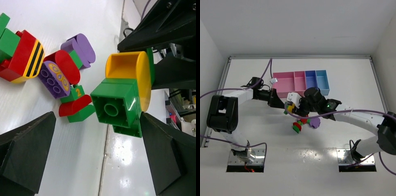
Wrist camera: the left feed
1. Which one's closer to the fingers, the red striped brick at (23, 59) or the purple brick at (79, 48)?
red striped brick
